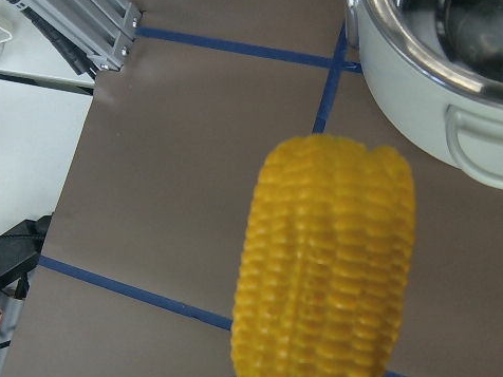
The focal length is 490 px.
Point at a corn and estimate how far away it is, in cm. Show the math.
Pixel: (330, 236)
Endpoints: (234, 300), (398, 325)
Span in the image = √((398 - 234)² + (325 - 300)²) = 166 px
True span ≈ 4.8 cm
Distance from the camera = focal length × true span / span in the image = 490 × 4.8 / 166 = 14.2 cm
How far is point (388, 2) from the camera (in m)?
0.28
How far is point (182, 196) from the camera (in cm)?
45.1
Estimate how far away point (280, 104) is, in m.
0.44
